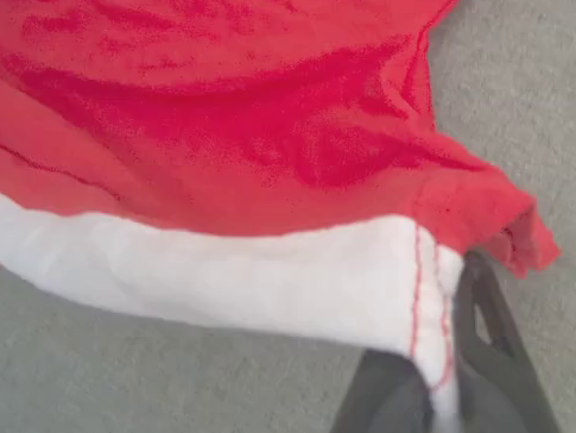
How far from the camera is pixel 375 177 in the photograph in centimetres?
21.0

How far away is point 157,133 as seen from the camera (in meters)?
0.26

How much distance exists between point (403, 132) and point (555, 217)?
62 mm

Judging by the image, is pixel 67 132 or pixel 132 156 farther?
pixel 132 156

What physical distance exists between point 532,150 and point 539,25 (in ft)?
0.18

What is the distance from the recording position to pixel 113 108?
265 millimetres

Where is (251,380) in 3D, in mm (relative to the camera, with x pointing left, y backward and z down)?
(13, -229, 61)

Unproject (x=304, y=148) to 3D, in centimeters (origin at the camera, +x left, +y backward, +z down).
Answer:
(-0.7, -22.7, -2.6)

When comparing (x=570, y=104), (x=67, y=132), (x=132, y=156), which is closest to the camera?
(x=570, y=104)

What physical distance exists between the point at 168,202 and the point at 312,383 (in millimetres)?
85

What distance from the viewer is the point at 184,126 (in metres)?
0.25

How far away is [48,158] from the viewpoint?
22.1 centimetres

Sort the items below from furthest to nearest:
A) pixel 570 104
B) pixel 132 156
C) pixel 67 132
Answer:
pixel 132 156, pixel 67 132, pixel 570 104

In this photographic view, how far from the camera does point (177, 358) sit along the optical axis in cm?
24.5

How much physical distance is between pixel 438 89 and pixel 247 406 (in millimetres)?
141

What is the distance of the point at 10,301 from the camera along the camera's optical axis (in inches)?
11.32

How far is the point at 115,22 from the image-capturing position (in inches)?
10.92

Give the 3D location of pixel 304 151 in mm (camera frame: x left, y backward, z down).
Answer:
(-7, -227, -25)

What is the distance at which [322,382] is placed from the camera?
0.22 m

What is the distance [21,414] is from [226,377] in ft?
0.32

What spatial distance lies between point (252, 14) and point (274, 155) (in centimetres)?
6.6

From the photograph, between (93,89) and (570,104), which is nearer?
(570,104)
